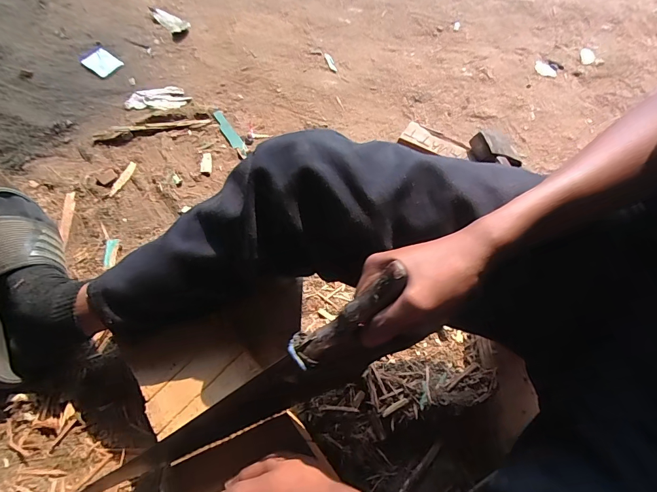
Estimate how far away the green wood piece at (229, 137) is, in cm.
74.3
